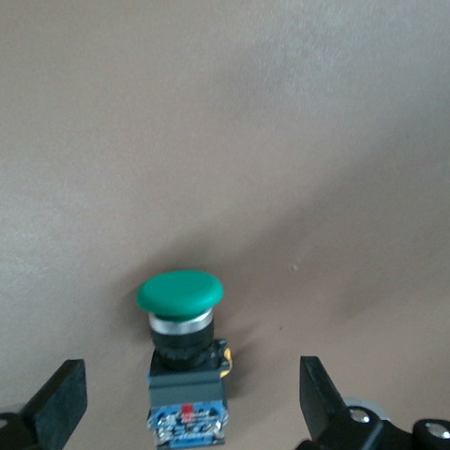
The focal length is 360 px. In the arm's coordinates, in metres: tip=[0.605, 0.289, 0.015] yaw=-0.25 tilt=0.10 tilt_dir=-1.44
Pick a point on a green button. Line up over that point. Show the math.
Green button: pixel (181, 319)
Spot straight below the gripper: (195, 365)
Offset right in the picture ≈ -0.005 m
Offset up in the picture ≈ 0.024 m
Picture right, in the arm's axes = (cos(yaw), sin(yaw)) = (cos(-0.25), sin(-0.25)) = (0.969, -0.247)
Picture up, in the arm's axes = (-sin(yaw), cos(yaw)) = (0.247, 0.969)
Move = offset right · picture right + offset up · picture up = -0.005 · (0.969, -0.247) + 0.024 · (0.247, 0.969) = (0.001, 0.024) m
New position = tip + move = (0.605, 0.289) + (0.001, 0.024) = (0.606, 0.313) m
Length of the move = √(0.001² + 0.024²) = 0.024 m
Lined up already (within 0.02 m)? 0.024 ≥ 0.02, so no
